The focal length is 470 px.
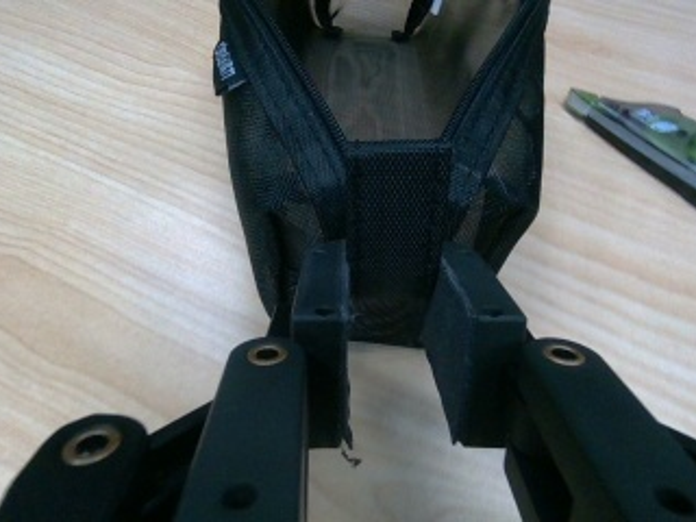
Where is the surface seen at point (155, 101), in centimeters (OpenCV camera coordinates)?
(-8.8, -7.3, 21.4)

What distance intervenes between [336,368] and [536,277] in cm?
12.1

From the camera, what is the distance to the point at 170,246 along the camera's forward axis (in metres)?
0.165

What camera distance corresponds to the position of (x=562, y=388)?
64 mm

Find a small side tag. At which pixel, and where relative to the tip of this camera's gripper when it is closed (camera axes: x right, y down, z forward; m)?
(227, 68), offset (-0.034, -0.050, -0.007)

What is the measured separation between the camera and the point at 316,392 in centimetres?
7.6

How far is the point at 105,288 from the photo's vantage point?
152mm

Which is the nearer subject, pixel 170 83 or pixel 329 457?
pixel 329 457

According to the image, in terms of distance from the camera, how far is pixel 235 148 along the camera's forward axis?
102 millimetres

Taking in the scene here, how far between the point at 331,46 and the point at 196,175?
108 millimetres

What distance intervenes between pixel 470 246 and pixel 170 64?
0.198 meters

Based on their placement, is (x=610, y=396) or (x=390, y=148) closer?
(x=610, y=396)

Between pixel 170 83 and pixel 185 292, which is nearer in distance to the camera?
pixel 185 292

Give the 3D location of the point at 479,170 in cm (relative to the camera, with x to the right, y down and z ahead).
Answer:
(2.6, -1.8, 9.5)

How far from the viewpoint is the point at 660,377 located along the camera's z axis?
152 mm

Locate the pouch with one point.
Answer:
(392, 131)

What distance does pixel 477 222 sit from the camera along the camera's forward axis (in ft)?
0.328

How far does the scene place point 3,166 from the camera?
0.593 feet

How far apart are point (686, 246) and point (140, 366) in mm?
206
